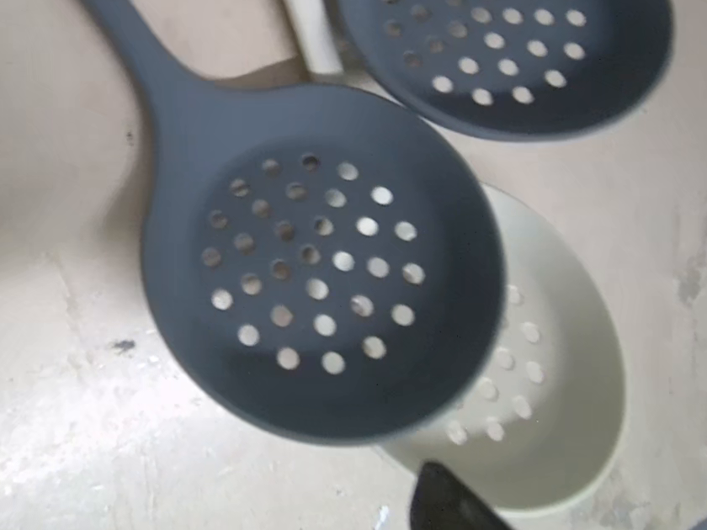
The depth at the point at <603, 382> is 22.2 centimetres.
Of the point at <358, 128> and the point at <7, 292>, nearest the camera position is the point at <7, 292>.
The point at <482, 522> has a depth from the camera of 9.7 centimetres.
The point at <211, 79> sits 18.2 centimetres from the camera.
The camera sees the point at <54, 66> at a depth of 15.1 centimetres.
The camera is separated from the point at <160, 314> by 15.9 centimetres.
The real-world distance between the point at <482, 522> and the point at <358, 128> is approximately 12.4 centimetres.
distance from the point at <603, 382> to the point at <160, 314> is roughly 14.3 centimetres
